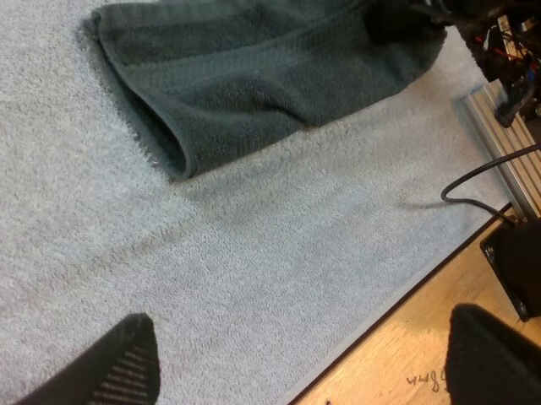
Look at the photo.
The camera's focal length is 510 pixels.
the towel seen at [254, 76] observed depth (mm)	402
viewer distance to the spot at pixel [193, 94] (mm)	368
the spot at pixel [246, 313] depth value (mm)	343
